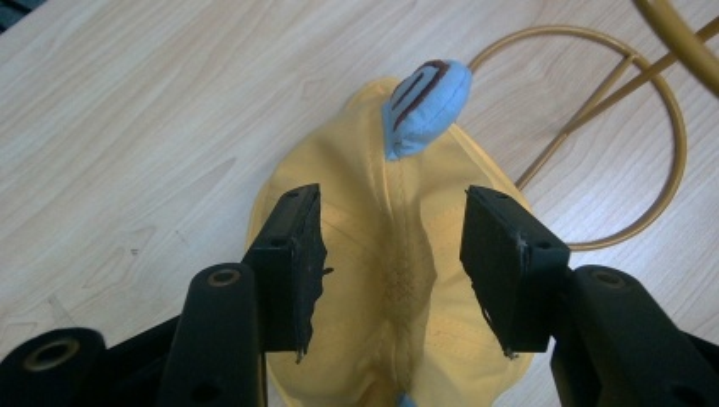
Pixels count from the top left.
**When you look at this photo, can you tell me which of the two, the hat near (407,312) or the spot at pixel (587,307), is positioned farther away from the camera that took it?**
the hat near (407,312)

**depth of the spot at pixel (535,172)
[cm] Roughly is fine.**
25 cm

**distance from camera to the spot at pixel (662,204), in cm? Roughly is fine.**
24 cm

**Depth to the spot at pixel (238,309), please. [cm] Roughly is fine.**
6 cm

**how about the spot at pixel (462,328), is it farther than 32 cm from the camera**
no

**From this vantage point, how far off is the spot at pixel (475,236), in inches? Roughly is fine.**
4 in

